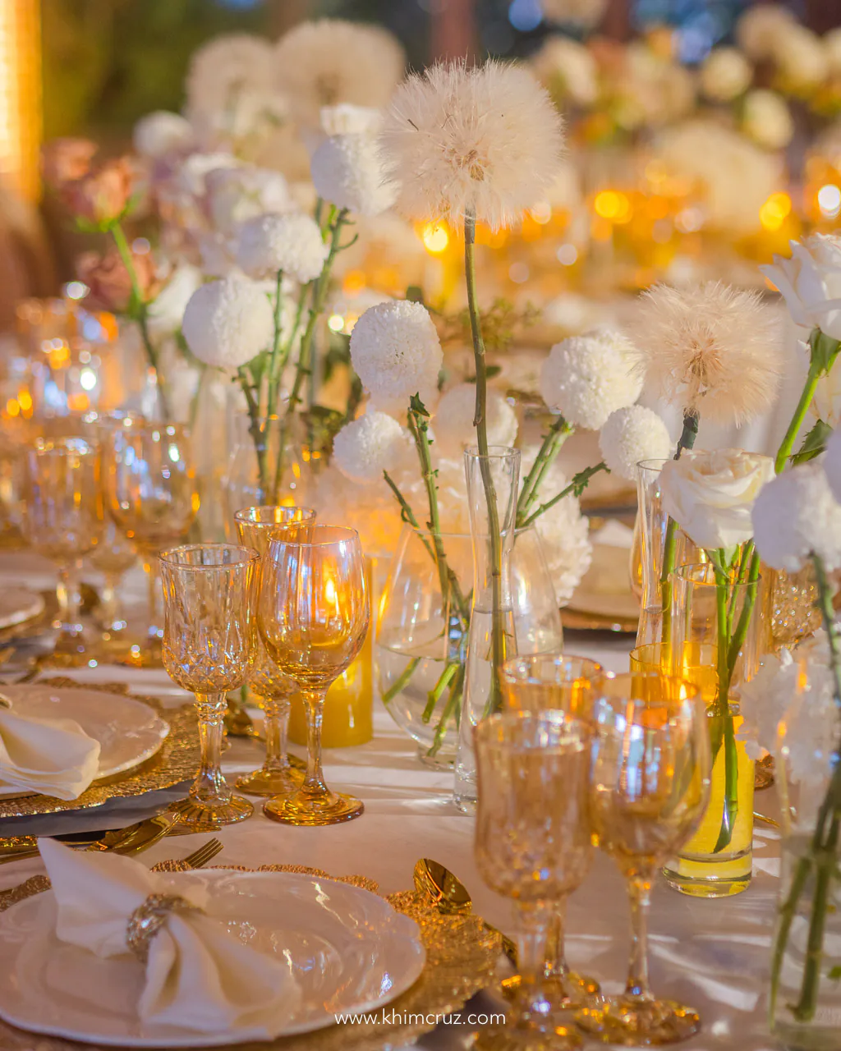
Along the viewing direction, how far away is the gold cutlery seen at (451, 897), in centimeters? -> 107.2 cm
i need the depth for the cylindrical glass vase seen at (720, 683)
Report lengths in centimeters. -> 108.3 cm
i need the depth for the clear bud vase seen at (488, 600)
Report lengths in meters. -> 1.191 m
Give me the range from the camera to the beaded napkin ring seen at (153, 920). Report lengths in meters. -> 0.960 m
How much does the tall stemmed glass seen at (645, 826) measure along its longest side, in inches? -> 7.1 in
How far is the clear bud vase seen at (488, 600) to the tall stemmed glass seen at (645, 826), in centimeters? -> 28.2 cm
